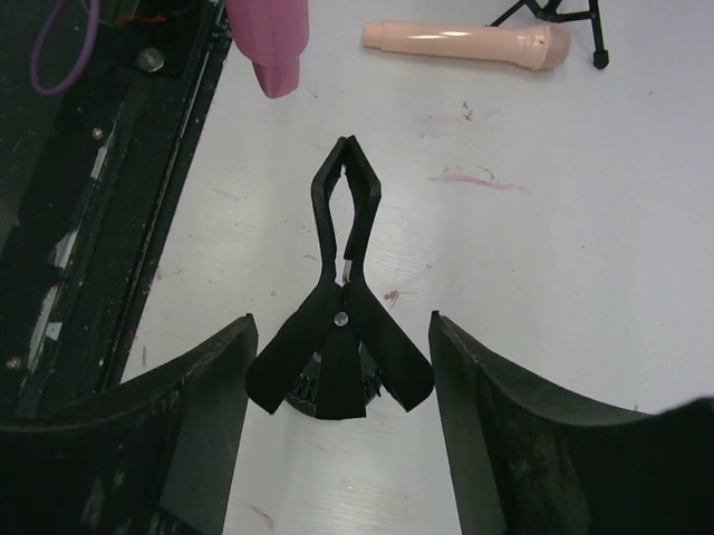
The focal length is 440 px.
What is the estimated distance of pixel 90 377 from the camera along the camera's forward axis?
400 millimetres

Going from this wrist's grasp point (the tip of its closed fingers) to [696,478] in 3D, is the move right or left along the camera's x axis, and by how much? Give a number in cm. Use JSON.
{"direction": "right", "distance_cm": 3.3}

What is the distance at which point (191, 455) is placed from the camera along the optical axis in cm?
8.7

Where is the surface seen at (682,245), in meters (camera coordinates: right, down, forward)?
(0.357, -0.027, 0.480)

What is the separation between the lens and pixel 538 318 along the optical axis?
447mm

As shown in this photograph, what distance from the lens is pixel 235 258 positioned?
438mm

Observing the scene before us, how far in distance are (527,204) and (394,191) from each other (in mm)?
147

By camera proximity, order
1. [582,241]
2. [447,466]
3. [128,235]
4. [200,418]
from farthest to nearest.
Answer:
[582,241]
[128,235]
[447,466]
[200,418]

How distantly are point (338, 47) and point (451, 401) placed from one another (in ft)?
1.640

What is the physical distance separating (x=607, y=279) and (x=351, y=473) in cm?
33.0

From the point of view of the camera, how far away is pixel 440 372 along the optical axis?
0.121 meters

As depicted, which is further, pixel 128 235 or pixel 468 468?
pixel 128 235

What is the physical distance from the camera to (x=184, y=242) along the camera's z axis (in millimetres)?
438

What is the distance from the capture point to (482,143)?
492mm

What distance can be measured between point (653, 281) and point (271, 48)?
1.538 feet

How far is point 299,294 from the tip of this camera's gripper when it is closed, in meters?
0.290

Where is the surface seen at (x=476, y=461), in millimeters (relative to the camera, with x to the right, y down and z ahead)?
(23, 38, 85)

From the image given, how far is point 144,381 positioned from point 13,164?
1.589 ft

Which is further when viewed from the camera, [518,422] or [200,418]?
[200,418]

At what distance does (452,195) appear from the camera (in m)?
0.473

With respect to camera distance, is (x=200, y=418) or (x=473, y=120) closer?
(x=200, y=418)

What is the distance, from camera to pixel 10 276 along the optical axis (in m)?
0.413

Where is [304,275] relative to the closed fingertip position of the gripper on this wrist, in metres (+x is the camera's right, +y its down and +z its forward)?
(-0.050, -0.014, 0.290)

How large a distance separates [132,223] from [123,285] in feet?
0.211

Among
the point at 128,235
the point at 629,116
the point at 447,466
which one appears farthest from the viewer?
the point at 629,116

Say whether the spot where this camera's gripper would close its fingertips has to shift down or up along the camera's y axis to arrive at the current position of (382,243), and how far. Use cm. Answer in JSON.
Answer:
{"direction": "up", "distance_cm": 4.7}

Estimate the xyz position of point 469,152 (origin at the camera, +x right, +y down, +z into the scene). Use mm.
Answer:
(122, -132, 488)
